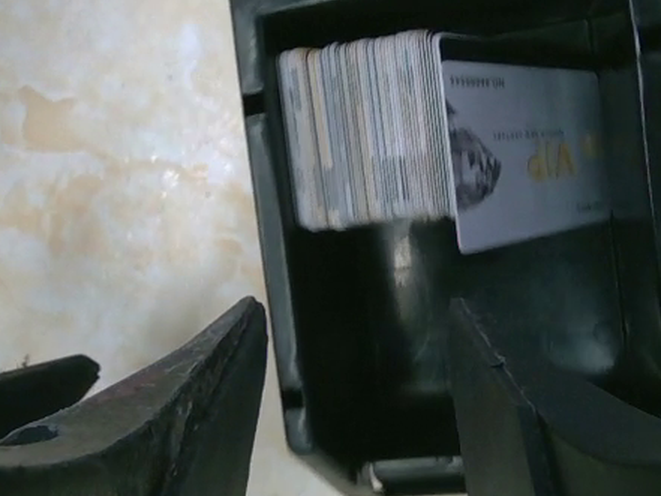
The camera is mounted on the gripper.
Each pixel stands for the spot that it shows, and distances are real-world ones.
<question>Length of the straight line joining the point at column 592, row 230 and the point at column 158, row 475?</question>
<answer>20.5 cm</answer>
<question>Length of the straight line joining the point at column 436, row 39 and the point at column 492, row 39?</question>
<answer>2.3 cm</answer>
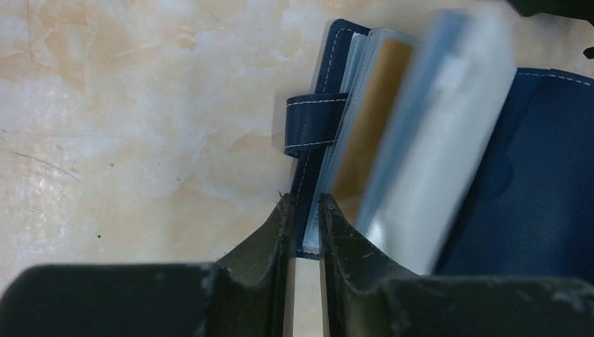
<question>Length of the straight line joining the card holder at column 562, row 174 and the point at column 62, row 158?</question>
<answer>19.3 cm</answer>
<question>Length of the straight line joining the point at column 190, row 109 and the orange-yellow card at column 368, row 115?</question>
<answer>7.1 cm</answer>
